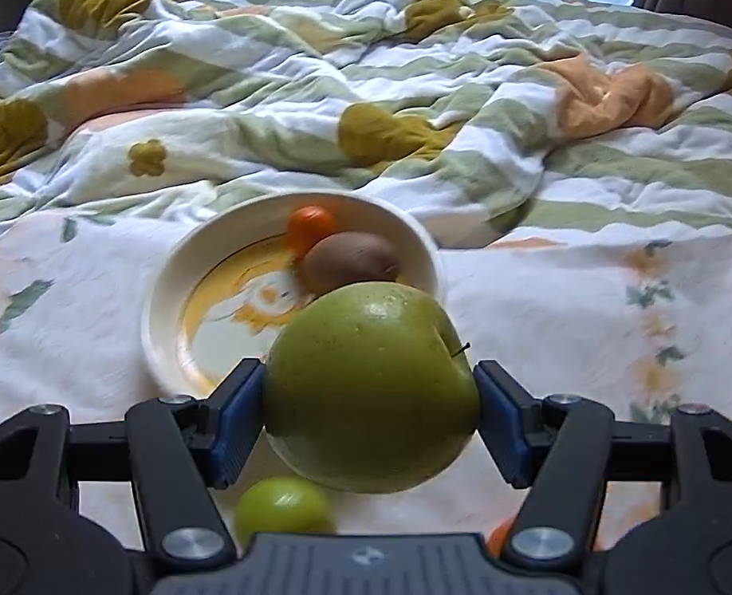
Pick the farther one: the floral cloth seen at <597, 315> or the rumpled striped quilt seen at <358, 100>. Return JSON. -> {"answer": "rumpled striped quilt"}
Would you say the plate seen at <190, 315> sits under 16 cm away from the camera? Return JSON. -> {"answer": false}
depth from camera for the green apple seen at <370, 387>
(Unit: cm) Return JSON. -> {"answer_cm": 11.7}
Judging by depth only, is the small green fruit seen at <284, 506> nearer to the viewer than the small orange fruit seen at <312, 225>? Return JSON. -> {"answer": true}
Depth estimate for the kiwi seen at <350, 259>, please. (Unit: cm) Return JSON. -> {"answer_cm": 36.8}
